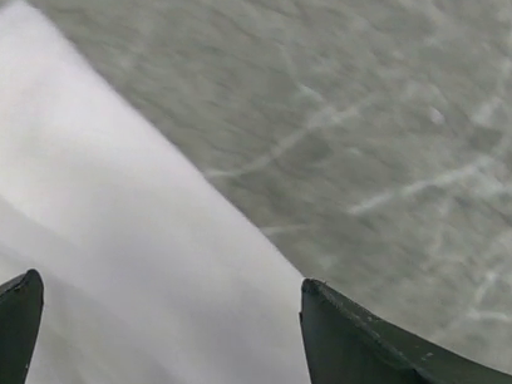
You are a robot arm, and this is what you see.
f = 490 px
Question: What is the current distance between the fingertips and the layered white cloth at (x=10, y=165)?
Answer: 9.6 centimeters

